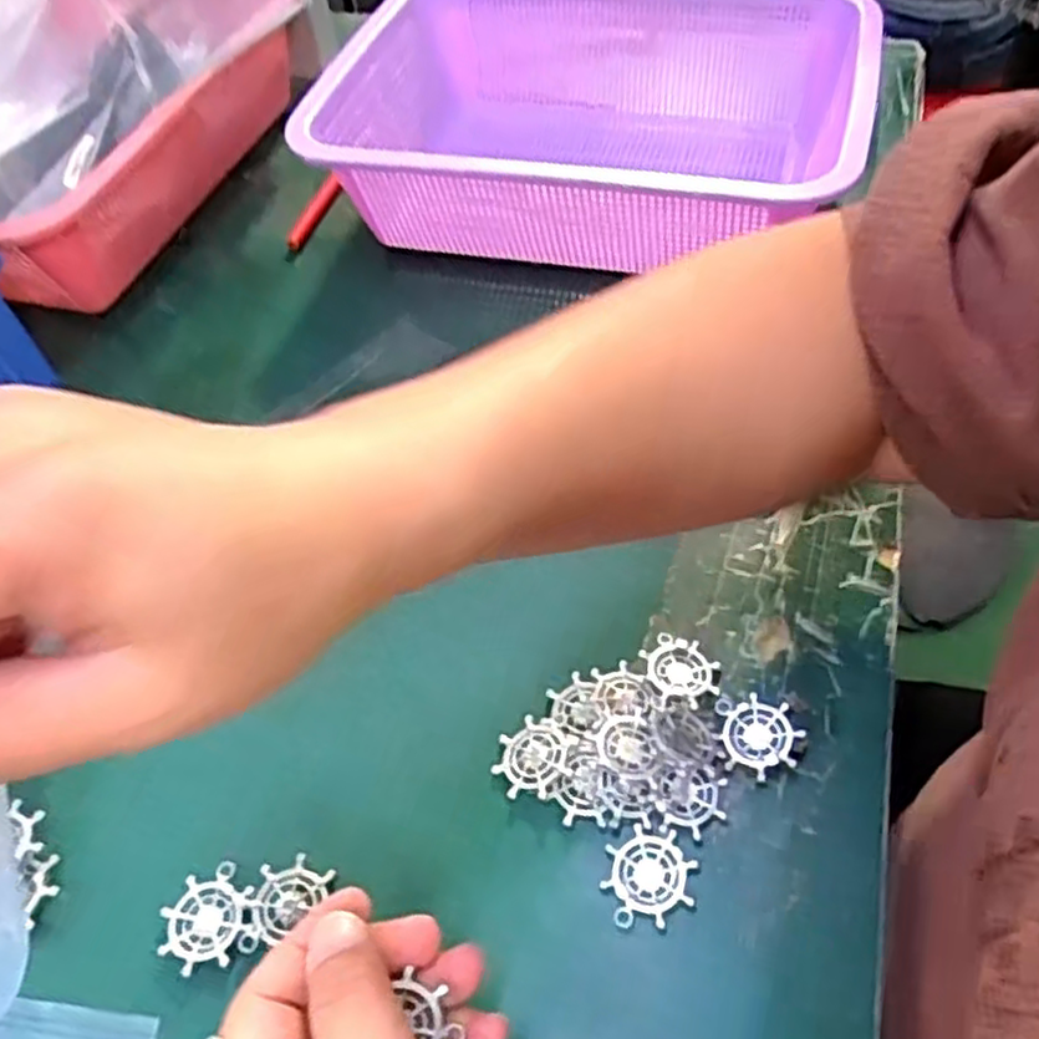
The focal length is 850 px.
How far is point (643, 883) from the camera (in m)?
0.294
